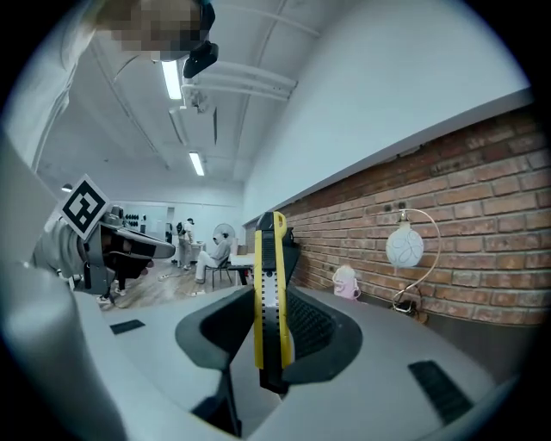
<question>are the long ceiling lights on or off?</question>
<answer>switched on</answer>
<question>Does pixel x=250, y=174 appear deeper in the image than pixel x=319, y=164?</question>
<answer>Yep</answer>
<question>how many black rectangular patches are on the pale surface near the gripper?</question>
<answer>there are two black patches.</answer>
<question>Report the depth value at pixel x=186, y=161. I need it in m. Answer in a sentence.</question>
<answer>The distance between the lens and pixel x=186, y=161 is 3.33m.</answer>
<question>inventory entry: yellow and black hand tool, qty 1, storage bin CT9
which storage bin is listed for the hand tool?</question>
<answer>it's listed under storage bin CT9.</answer>
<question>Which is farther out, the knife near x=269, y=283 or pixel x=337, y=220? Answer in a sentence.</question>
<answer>For the knife near x=269, y=283 versus pixel x=337, y=220, the deeper object is pixel x=337, y=220.</answer>
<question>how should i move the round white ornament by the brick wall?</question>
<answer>gently, holding the stand's base</answer>
